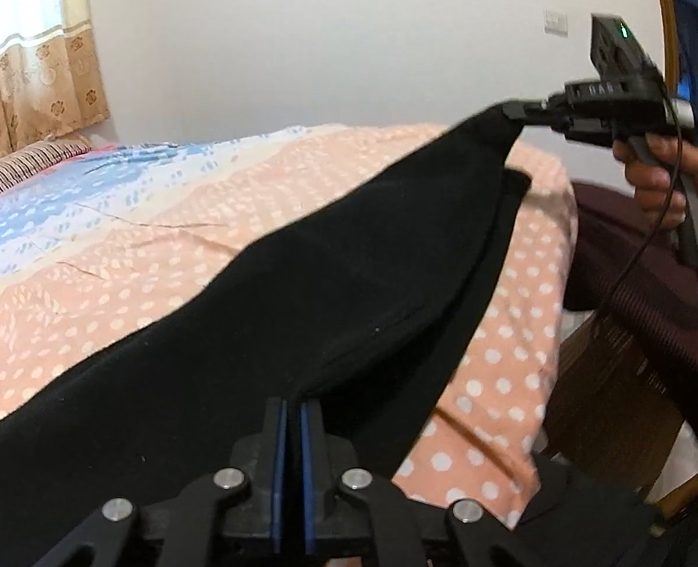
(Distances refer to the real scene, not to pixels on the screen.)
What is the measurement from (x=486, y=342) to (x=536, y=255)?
0.372 feet

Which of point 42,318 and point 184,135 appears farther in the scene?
point 184,135

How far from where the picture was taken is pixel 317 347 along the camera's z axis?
16.7 centimetres

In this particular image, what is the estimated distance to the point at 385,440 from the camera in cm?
13.9

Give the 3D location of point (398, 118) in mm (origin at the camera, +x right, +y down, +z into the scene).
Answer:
(203, -614, 1241)

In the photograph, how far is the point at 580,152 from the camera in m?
0.984

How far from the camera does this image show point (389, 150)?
43.8cm

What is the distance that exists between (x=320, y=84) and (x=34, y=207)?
113.7 centimetres

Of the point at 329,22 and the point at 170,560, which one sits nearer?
the point at 170,560

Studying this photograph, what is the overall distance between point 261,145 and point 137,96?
5.226ft

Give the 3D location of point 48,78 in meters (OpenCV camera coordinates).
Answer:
(-1.337, -1.041, 1.039)

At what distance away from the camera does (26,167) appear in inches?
36.67

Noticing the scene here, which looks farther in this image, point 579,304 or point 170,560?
point 579,304

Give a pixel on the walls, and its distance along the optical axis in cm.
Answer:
(303, 23), 115.9 cm

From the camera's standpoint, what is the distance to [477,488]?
12.8 centimetres

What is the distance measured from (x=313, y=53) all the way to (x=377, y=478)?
1.509m

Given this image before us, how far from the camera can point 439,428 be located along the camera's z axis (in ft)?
0.493

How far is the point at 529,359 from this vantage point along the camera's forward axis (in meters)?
0.184
